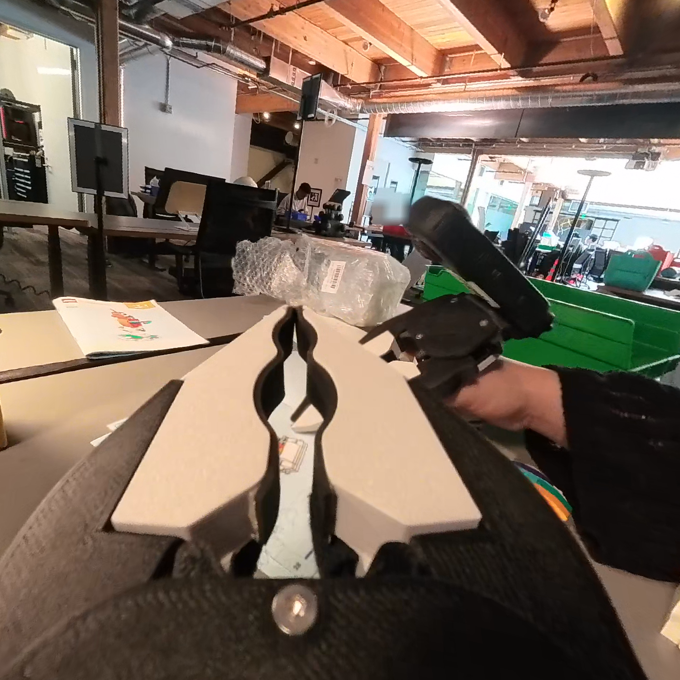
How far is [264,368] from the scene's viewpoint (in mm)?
98

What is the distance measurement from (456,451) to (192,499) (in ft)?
0.170

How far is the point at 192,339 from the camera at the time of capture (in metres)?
0.426

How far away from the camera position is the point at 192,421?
0.080m

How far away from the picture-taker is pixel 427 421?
0.285ft

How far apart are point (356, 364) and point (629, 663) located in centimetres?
6.9

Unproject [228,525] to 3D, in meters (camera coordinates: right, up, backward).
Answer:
(-0.020, -0.032, -0.064)

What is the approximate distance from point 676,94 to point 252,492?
650.9cm

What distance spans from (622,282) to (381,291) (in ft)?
12.764

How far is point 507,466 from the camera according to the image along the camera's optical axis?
0.257ft

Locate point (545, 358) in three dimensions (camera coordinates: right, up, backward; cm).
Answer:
(25.1, -2.5, -50.9)

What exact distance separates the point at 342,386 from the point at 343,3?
5.919 meters

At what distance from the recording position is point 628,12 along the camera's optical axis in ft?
14.505

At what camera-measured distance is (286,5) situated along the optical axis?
4.526 meters

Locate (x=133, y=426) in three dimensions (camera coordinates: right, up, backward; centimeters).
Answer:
(-4.5, -1.9, -7.8)

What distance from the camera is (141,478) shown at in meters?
0.067

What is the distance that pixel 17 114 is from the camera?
4.411 metres

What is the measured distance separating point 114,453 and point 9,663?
34mm
